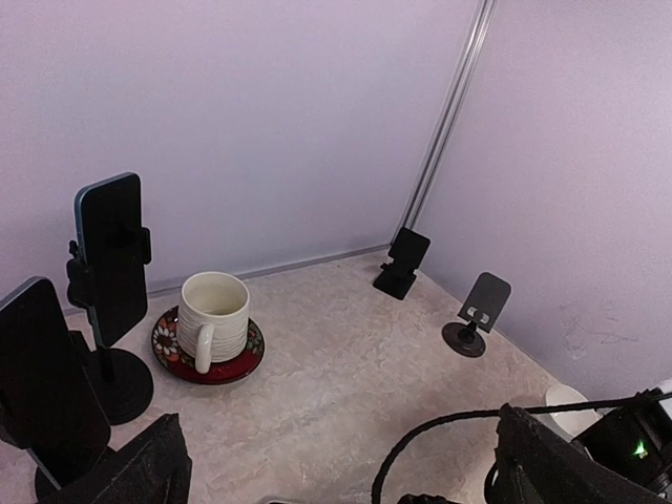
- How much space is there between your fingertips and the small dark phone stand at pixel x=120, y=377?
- 404 mm
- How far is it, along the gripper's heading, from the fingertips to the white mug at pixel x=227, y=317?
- 292 mm
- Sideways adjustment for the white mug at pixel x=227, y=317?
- 133 mm to the left
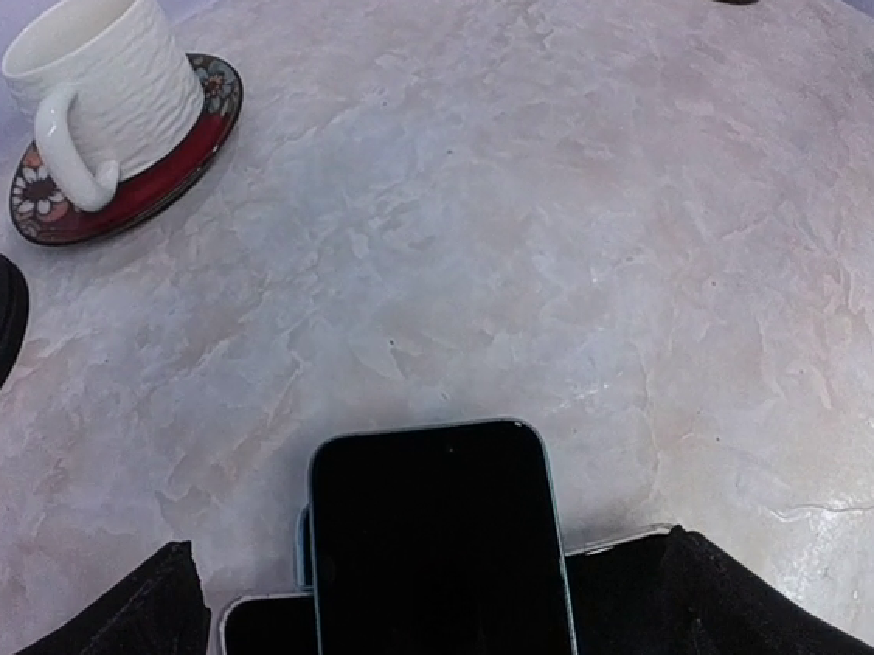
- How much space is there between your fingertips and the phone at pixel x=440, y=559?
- 53 mm
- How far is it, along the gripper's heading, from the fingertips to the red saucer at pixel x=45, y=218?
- 193 mm
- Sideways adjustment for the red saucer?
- 217 mm to the left
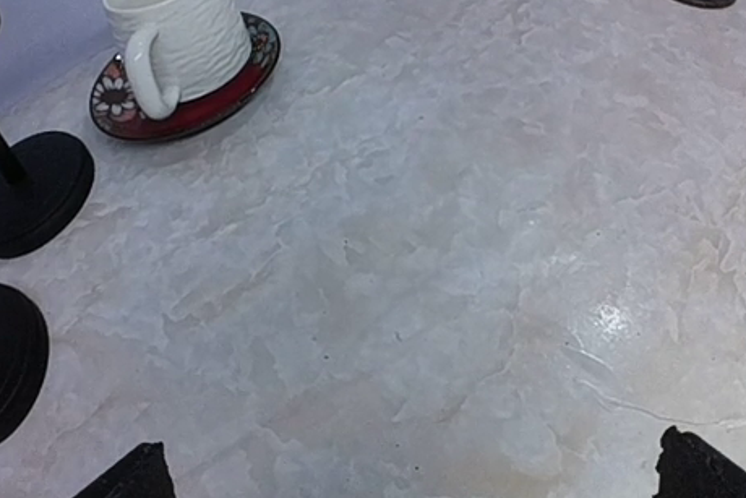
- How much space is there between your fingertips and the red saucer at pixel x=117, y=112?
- 395 mm
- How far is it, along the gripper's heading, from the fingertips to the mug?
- 305 mm
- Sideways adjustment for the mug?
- 155 mm to the left
